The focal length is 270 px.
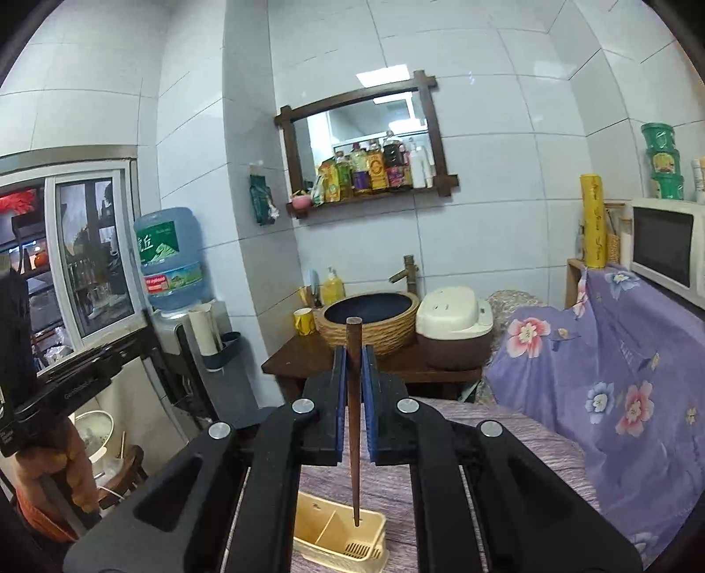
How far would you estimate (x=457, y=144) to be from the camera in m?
0.96

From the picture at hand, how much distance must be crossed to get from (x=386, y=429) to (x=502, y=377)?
0.77 m

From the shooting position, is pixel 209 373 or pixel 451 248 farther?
pixel 451 248

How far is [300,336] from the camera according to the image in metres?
1.21

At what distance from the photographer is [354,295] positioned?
117.5cm

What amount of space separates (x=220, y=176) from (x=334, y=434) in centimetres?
105.5

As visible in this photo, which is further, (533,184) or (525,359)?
(533,184)

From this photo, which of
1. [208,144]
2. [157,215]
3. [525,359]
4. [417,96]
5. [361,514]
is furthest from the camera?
[417,96]

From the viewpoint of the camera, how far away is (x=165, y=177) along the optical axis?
3.212 feet

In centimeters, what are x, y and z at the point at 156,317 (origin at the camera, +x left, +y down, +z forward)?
(81.1, 13.5, 89.5)

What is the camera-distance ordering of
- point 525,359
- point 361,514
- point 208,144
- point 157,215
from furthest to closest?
point 208,144 → point 157,215 → point 525,359 → point 361,514

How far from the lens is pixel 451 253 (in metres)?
1.10

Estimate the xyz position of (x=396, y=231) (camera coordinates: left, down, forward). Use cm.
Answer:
(-18.5, -22.9, 115.0)

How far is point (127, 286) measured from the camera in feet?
2.92

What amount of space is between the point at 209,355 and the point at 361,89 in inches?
48.59

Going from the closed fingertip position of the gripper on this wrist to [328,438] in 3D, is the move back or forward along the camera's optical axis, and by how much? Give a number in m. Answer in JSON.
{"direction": "back", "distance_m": 0.062}

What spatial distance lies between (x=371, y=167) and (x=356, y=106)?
1.124 feet

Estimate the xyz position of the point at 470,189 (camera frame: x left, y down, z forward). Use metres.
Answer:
(-0.486, -0.395, 1.002)

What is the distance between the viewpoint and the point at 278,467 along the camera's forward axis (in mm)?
52

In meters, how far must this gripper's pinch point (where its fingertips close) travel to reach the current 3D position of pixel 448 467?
0.08

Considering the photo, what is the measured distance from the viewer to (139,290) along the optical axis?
3.098 feet

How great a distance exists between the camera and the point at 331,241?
4.107ft

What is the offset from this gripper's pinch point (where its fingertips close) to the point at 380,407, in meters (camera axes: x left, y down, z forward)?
(-0.007, 0.002, -0.050)

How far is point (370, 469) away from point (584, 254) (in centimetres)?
106.4

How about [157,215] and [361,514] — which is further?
[157,215]

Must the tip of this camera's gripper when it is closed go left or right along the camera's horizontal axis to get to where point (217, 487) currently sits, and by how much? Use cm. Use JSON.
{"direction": "left", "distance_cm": 3.4}

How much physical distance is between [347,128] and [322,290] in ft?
2.49
